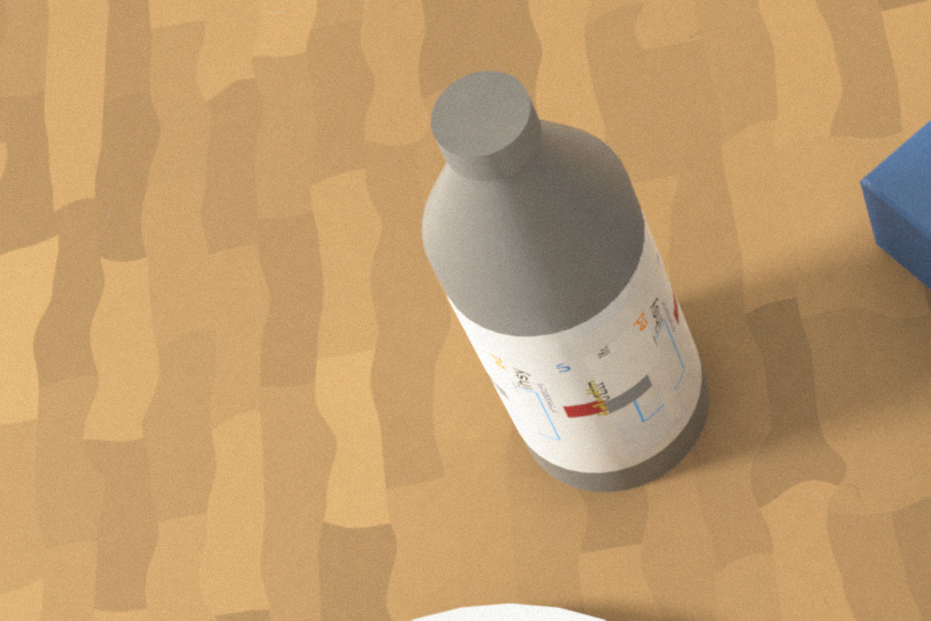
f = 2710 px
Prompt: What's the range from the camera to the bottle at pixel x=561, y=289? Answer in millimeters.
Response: 811

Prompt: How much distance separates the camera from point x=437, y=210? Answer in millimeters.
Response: 820

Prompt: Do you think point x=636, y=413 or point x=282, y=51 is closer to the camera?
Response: point x=636, y=413

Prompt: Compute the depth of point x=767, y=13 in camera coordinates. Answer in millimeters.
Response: 1002

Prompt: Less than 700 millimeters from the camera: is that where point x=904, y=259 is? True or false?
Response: false

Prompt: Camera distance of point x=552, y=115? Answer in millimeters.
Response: 1004

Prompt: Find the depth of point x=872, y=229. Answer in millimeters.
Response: 930

